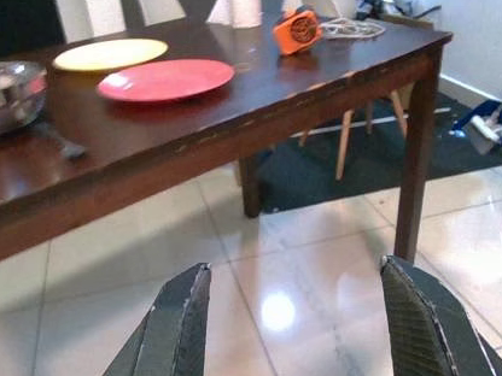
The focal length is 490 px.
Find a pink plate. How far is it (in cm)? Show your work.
Position in the image: (167, 81)
Endpoints: (98, 87), (233, 74)
Span in the image = sqrt((233 - 98)**2 + (87 - 74)**2) = 136 px
Actual span ~ 21.5 cm
Distance = focal length * actual span / span in the image = 490 * 21.5 / 136 = 77.5 cm
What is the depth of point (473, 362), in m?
0.076
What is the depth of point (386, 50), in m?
0.869
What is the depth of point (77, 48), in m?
0.968
